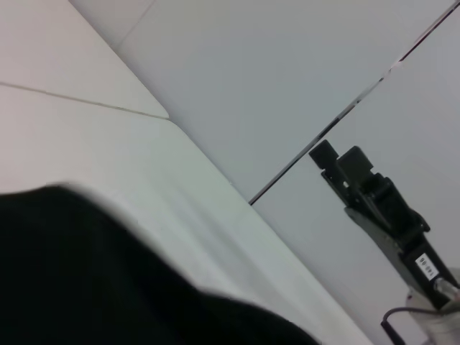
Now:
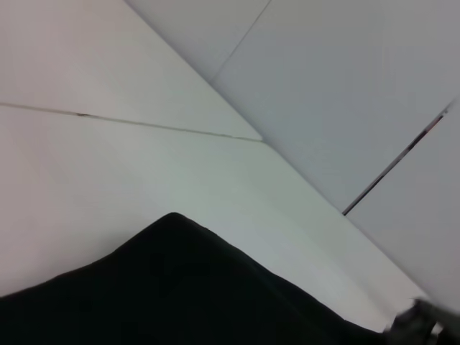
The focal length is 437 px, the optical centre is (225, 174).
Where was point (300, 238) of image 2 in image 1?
[194, 230]
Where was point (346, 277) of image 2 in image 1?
[242, 275]
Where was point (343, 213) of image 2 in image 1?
[250, 203]
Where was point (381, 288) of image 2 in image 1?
[280, 286]
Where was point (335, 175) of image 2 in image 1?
[244, 161]
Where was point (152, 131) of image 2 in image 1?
[11, 92]
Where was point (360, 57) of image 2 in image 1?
[277, 35]
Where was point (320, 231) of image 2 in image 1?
[220, 223]
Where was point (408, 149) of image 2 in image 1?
[319, 138]
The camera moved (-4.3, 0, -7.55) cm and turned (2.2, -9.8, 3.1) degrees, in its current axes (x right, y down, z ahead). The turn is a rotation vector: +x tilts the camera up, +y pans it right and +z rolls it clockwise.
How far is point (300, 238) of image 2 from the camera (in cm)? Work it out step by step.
Match in image 1: (194, 230)
Lens distortion: small
Without the rotation = (194, 230) rotated by (-2.2, 9.8, -3.1) degrees = (273, 247)
Disparity in x = 273 - 300 = -27 px
Pixels from centre = 273 - 225 = 48 px
Depth = (focal length * move right - pixels from centre * move ahead) / disparity = (437 * (-4.3) - 48 * (-7.55)) / (-27) = (-1879.1 - (-362.4)) / (-27) = -1516.7 / (-27) = 56.2 cm
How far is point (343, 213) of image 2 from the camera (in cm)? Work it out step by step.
Match in image 1: (250, 203)
Lens distortion: small
Without the rotation = (250, 203) rotated by (-2.2, 9.8, -3.1) degrees = (329, 217)
Disparity in x = 329 - 343 = -14 px
Pixels from centre = 329 - 225 = 104 px
Depth = (focal length * move right - pixels from centre * move ahead) / disparity = (437 * (-4.3) - 104 * (-7.55)) / (-14) = (-1879.1 - (-785.2)) / (-14) = -1093.9 / (-14) = 78.1 cm
